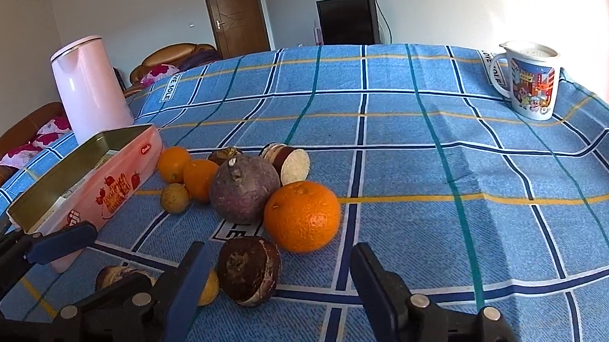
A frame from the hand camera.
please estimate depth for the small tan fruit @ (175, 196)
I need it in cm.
20.5cm from the camera.
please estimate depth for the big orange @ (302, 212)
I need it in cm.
14.6cm from the camera.
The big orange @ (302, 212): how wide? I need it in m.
Roughly 0.045m.
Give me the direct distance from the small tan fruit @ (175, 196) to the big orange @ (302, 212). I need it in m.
I get 0.114m.
